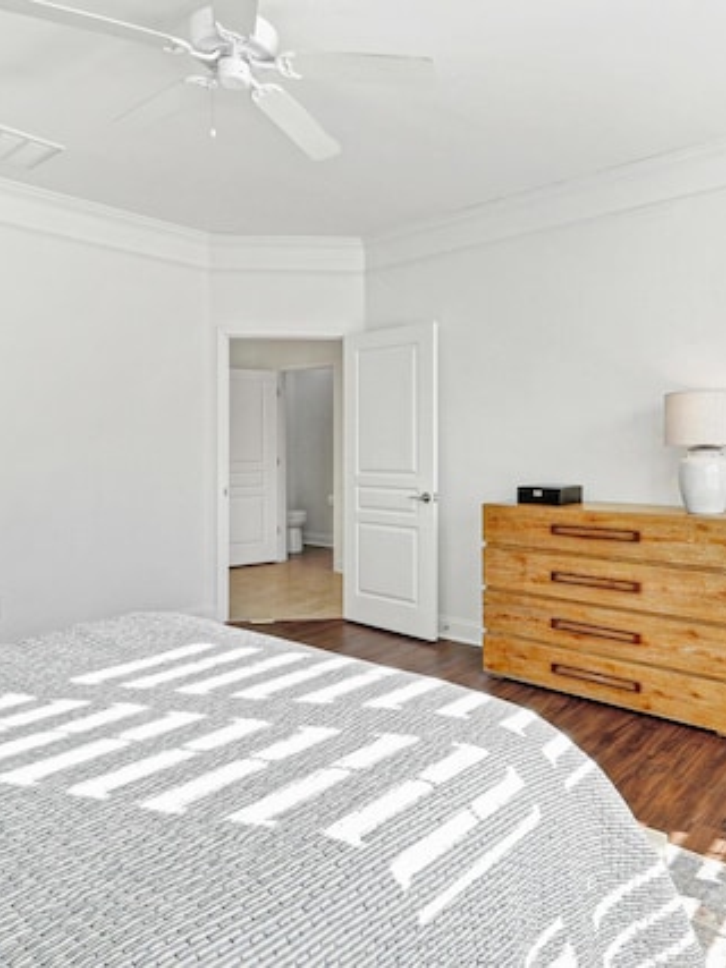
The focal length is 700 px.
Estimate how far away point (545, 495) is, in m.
3.541
